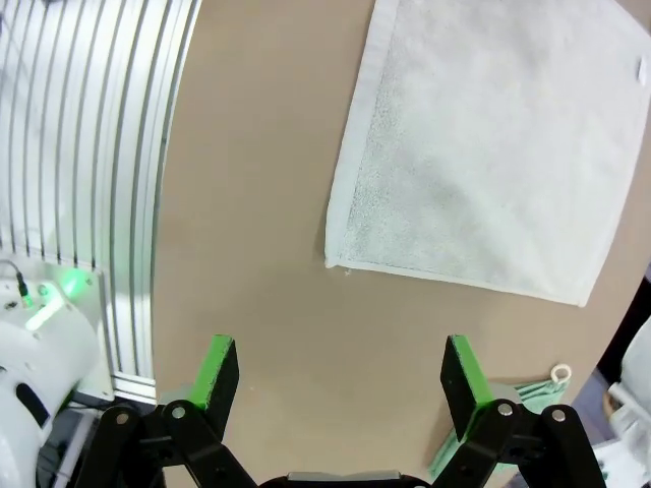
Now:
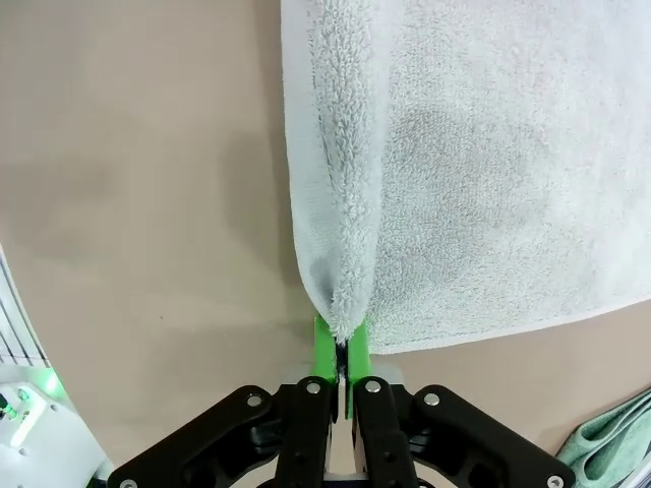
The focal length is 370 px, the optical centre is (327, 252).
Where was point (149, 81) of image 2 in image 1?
[304, 102]
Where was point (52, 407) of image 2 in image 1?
[67, 306]
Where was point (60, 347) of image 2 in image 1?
[174, 228]
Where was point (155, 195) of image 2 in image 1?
[287, 156]
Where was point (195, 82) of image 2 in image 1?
[326, 111]
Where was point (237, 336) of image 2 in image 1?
[298, 242]
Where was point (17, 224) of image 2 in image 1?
[188, 143]
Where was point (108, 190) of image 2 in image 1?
[262, 145]
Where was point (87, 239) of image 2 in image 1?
[236, 166]
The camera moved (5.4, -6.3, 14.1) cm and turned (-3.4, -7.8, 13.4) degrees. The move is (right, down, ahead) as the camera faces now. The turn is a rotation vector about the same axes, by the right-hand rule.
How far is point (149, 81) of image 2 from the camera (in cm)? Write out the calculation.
Same point in image 1: (304, 102)
Lens distortion: too large to triangulate
Depth by eye ≈ 11.1 cm
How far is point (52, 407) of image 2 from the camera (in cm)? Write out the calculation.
Same point in image 1: (67, 306)
Lens distortion: too large to triangulate
Depth by eye ≈ 32.5 cm
